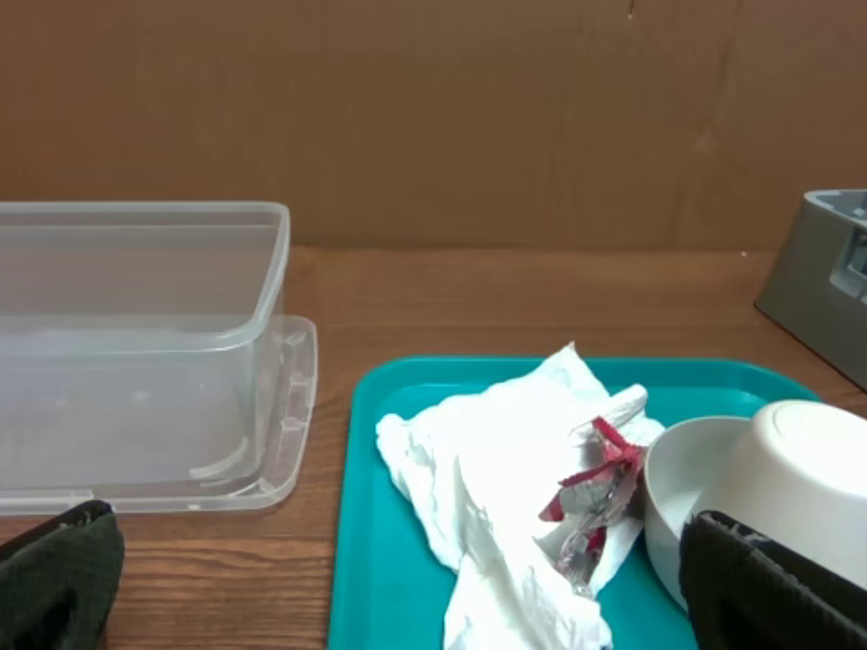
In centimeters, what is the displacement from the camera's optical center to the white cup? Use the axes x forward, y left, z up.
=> 21.5, -15.3, -5.6
